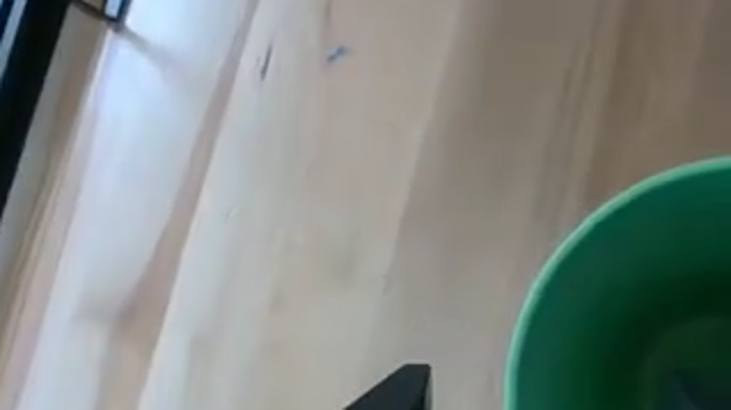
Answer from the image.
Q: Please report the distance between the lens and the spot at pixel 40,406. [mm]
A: 325 millimetres
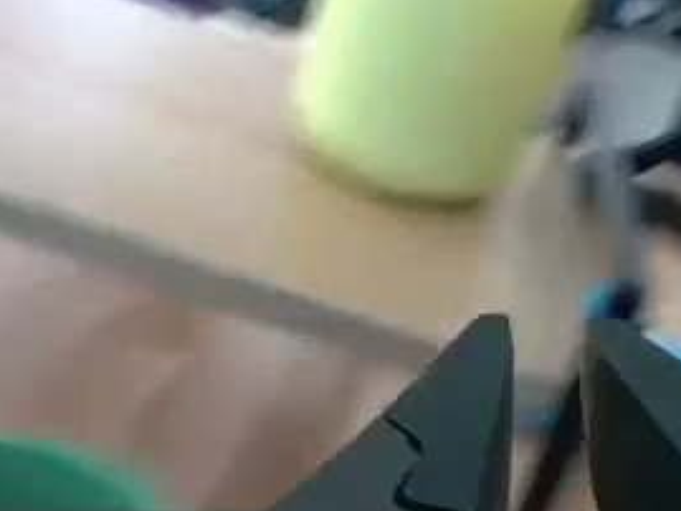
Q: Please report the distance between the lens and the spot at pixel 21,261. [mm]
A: 444 millimetres
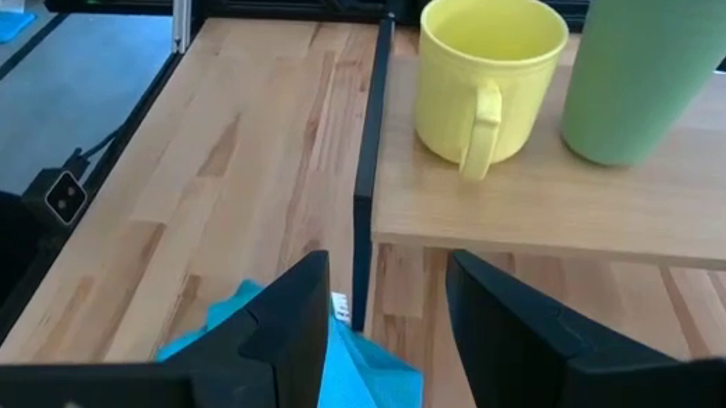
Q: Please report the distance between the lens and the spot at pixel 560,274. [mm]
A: 433 millimetres
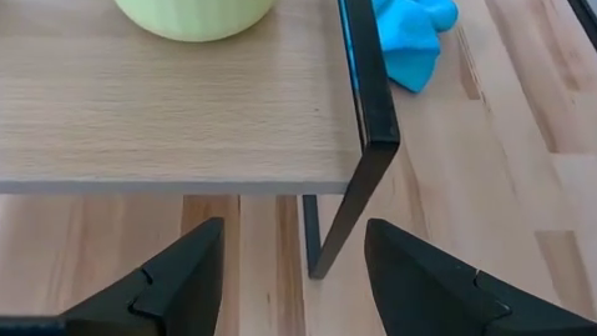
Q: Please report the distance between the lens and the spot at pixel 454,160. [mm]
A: 351 millimetres
